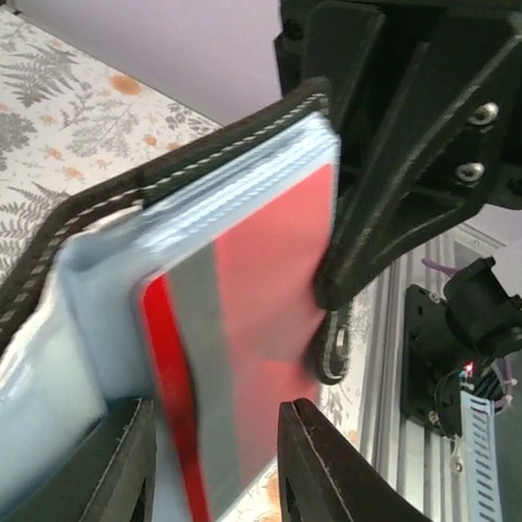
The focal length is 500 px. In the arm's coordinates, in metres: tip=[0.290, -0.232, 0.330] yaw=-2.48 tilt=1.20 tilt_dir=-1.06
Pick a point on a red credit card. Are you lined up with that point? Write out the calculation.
Red credit card: at (232, 312)
Going straight down, the gripper lands at: (196, 448)
Error right in the picture ≈ -0.001 m
Error up in the picture ≈ 0.018 m
Picture right, in the arm's axes = (cos(yaw), sin(yaw)) = (cos(-2.48), sin(-2.48)) = (-0.789, -0.614)
Picture up, in the arm's axes = (-sin(yaw), cos(yaw)) = (0.614, -0.789)
Move = error right × picture right + error up × picture up = -0.001 × (-0.789, -0.614) + 0.018 × (0.614, -0.789) = (0.012, -0.014) m
Target = tip + move = (0.290, -0.232) + (0.012, -0.014) = (0.302, -0.246) m
Distance to move = √(0.012² + (-0.014)²) = 0.018 m
Lined up (within 0.02 m)? 0.018 < 0.02, so yes
